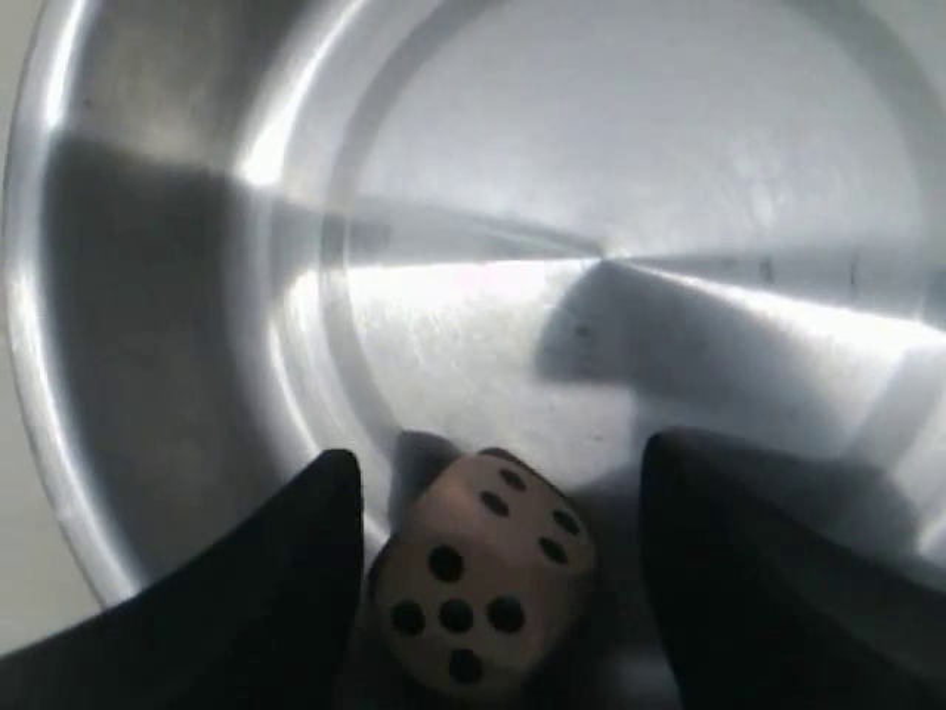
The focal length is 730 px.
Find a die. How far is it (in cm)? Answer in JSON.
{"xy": [484, 576], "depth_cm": 10.7}
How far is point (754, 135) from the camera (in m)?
0.127
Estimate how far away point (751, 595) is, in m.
0.075
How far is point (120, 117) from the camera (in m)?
0.123
